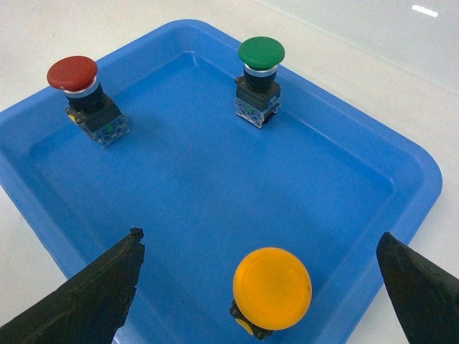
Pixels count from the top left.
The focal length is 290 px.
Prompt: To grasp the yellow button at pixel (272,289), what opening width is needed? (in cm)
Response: 3.8 cm.

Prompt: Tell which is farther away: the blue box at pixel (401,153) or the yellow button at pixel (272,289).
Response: The blue box.

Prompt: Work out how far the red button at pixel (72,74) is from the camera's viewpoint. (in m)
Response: 0.218 m.

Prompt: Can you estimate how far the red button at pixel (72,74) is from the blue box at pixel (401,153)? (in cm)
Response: 27.0 cm.

